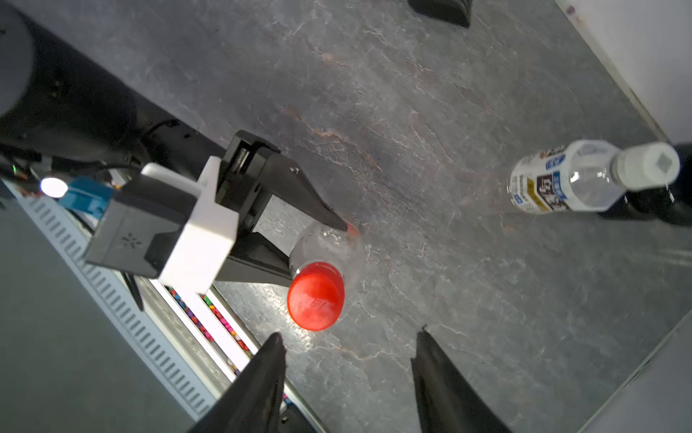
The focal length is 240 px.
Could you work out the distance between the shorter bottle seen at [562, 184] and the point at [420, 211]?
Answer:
7.2 in
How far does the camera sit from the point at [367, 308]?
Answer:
14.6 in
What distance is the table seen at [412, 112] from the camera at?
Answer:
15.2 in
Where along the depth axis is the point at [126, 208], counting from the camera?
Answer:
3.9 in
